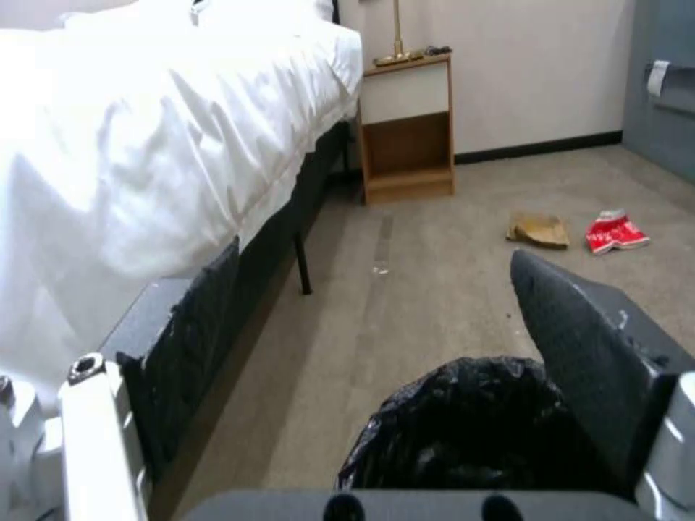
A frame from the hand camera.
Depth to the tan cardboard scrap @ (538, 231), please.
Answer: It's about 1090 mm away.
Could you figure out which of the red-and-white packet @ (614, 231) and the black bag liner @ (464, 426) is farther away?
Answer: The red-and-white packet is deeper.
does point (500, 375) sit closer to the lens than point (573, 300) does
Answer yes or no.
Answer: No
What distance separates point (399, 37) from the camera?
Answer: The camera is 1530 mm from point (399, 37).
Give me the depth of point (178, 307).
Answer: 94 mm.
